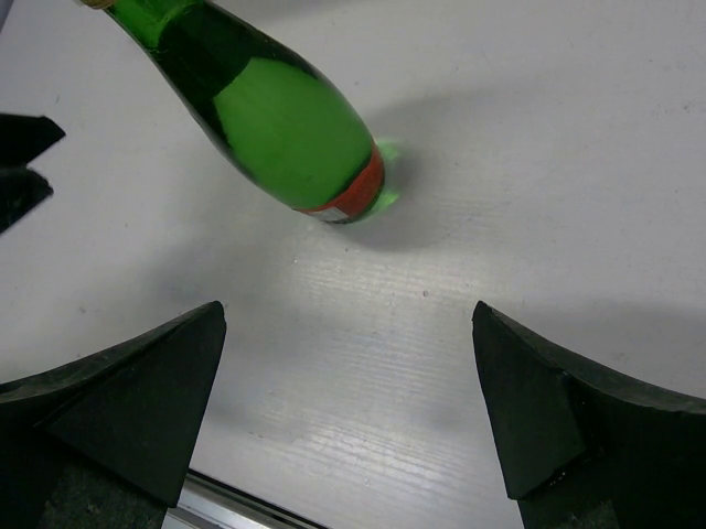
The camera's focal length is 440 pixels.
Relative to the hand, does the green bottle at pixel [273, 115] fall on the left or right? Left, as far as I can tell.
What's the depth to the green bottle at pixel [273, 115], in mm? The green bottle at pixel [273, 115] sits about 183 millimeters away.
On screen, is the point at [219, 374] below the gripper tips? Yes.
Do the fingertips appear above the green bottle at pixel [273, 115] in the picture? No.
